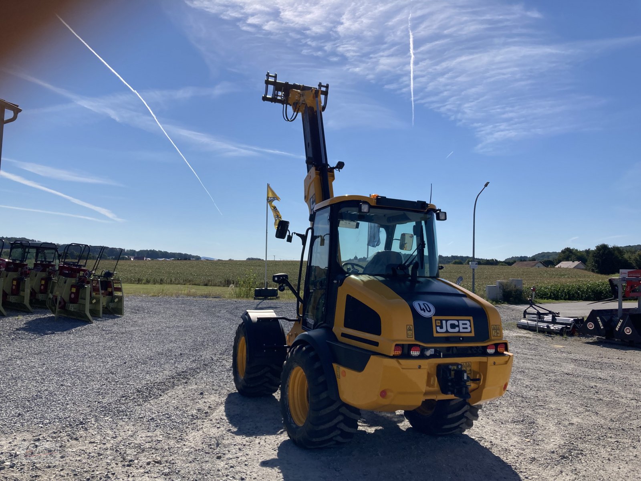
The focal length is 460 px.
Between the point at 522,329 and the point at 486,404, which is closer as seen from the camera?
the point at 486,404

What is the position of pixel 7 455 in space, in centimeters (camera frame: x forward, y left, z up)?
(405, 277, -190)

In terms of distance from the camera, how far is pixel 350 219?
4.96 metres

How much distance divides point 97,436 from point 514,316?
56.9ft

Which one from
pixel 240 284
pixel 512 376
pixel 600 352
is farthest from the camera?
pixel 240 284

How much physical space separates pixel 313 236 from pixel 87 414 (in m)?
3.30

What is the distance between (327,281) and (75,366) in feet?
17.1

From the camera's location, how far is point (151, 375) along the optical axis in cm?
717

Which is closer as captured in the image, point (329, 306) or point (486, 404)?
point (329, 306)

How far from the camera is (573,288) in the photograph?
3050 cm

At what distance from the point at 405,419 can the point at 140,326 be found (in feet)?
29.8

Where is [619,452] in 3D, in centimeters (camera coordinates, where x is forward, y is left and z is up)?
(467, -304, -215)

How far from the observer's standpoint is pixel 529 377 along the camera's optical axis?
8.02m

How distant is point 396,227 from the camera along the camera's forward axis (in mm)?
5043

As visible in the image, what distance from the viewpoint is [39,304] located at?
1424 cm

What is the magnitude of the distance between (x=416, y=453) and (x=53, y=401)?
14.5 ft

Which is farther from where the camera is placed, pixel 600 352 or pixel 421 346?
pixel 600 352

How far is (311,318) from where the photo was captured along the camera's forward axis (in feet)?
17.7

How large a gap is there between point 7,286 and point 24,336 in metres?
4.58

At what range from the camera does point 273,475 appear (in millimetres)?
3934

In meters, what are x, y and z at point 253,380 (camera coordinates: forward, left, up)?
(6.00, 0.87, -1.83)

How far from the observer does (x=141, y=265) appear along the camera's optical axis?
6150cm

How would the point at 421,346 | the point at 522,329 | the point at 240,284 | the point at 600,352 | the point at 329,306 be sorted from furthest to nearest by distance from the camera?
the point at 240,284 → the point at 522,329 → the point at 600,352 → the point at 329,306 → the point at 421,346
